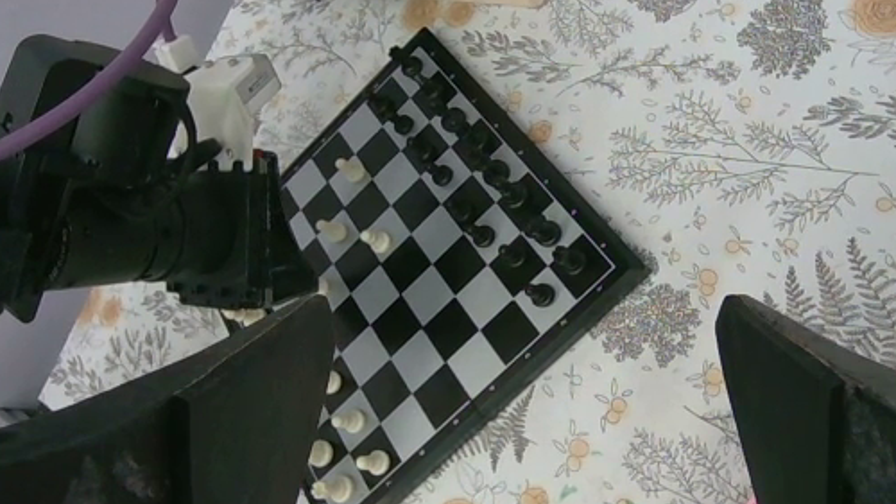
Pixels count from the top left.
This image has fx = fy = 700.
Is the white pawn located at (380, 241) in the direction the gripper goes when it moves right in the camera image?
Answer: no
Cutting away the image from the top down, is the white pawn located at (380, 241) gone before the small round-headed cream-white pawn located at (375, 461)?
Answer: yes
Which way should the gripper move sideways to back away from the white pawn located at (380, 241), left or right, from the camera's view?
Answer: right
